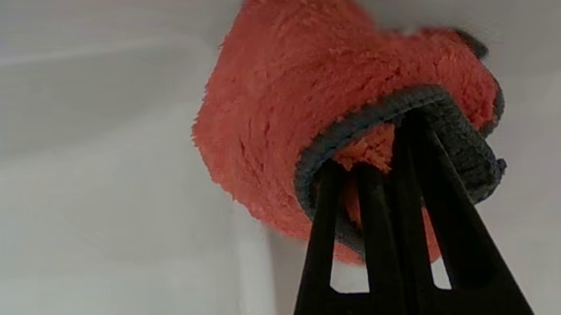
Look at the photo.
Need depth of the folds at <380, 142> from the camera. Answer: About 0.119 m
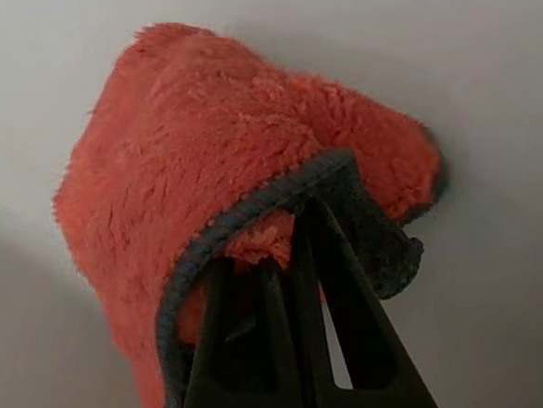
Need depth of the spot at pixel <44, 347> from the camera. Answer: About 0.206 m
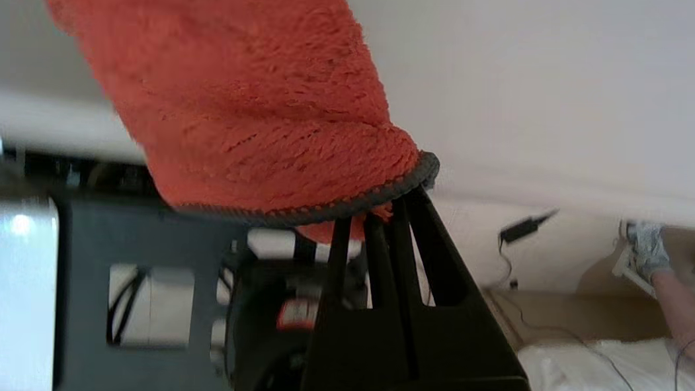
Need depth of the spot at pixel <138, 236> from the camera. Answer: About 0.295 m
